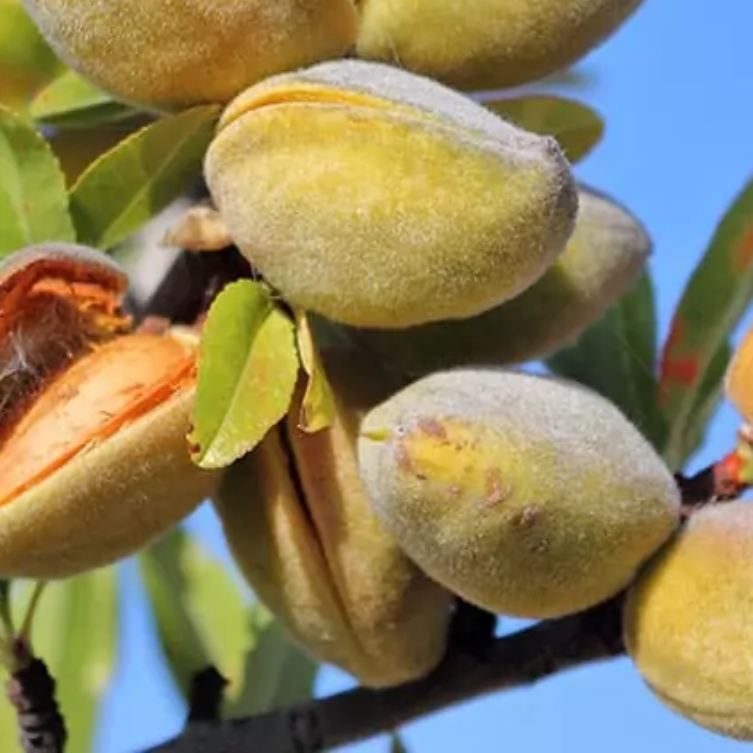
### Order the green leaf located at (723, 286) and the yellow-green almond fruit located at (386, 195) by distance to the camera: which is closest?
yellow-green almond fruit

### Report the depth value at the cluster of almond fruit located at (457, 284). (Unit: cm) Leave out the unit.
27.0

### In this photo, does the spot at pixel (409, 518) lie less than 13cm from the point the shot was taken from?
Nope.

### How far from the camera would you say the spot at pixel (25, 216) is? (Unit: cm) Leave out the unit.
31.0

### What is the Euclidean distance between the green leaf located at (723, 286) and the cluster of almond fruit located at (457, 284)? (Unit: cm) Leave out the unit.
7.3

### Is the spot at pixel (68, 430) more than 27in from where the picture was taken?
Nope.

